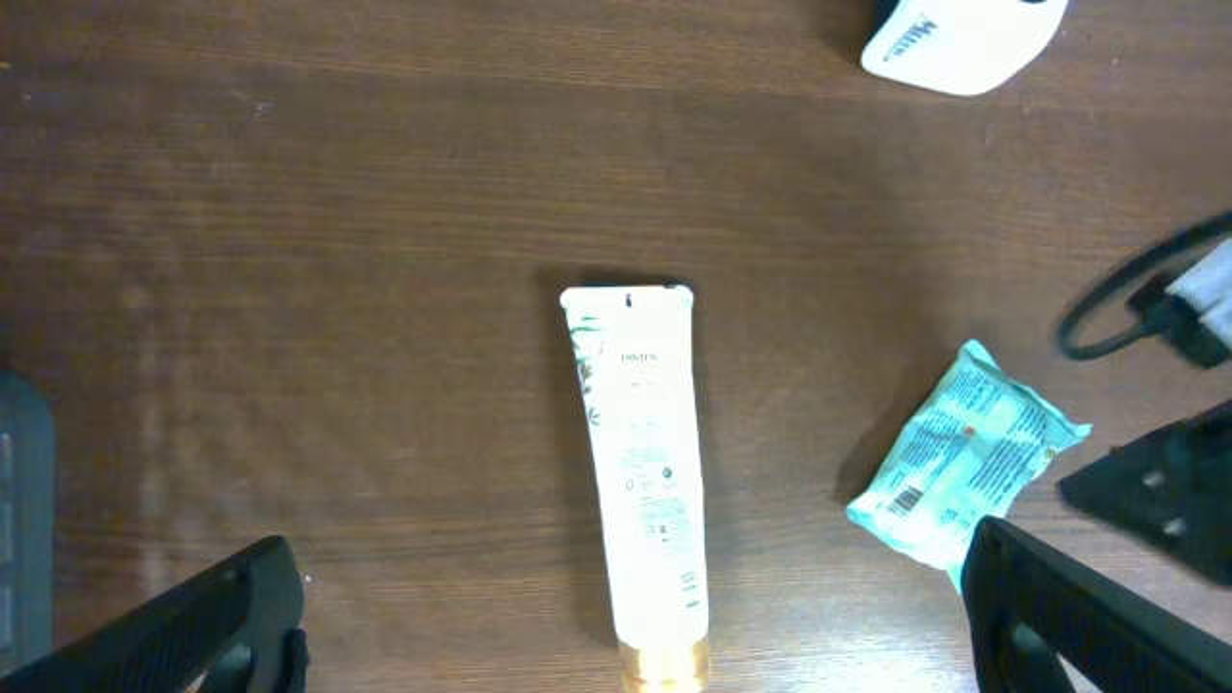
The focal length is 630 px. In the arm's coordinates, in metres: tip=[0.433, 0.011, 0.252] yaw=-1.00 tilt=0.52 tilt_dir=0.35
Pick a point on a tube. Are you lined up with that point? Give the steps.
Tube: pixel (630, 320)
Where the gripper would land: (558, 430)
Gap right in the image ≈ 0.038 m
Gap up in the image ≈ 0.061 m
Image right, in the arm's axes = (cos(yaw), sin(yaw)) = (cos(-1.00), sin(-1.00)) = (0.540, -0.841)
Image up, in the arm's axes = (-sin(yaw), cos(yaw)) = (0.841, 0.540)
Move = gap right × image right + gap up × image up = 0.038 × (0.540, -0.841) + 0.061 × (0.841, 0.540) = (0.072, 0.001) m
Goal = tip + move = (0.433, 0.011) + (0.072, 0.001) = (0.505, 0.012) m
Length of the move = √(0.072² + 0.001²) = 0.072 m
Lined up (within 0.02 m)? 0.072 ≥ 0.02, so no
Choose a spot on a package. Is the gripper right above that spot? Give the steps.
Package: pixel (986, 434)
Where the gripper would land: (558, 430)
Gap right in the image ≈ 0.244 m
Gap up in the image ≈ 0.000 m
Image right, in the arm's axes = (cos(yaw), sin(yaw)) = (cos(-1.00), sin(-1.00)) = (0.540, -0.841)
Image up, in the arm's axes = (-sin(yaw), cos(yaw)) = (0.841, 0.540)
Move = gap right × image right + gap up × image up = 0.244 × (0.540, -0.841) + 0.000 × (0.841, 0.540) = (0.132, -0.205) m
Goal = tip + move = (0.433, 0.011) + (0.132, -0.205) = (0.565, -0.194) m
Length of the move = √(0.132² + (-0.205)²) = 0.244 m
Lined up (within 0.02 m)? 0.244 ≥ 0.02, so no
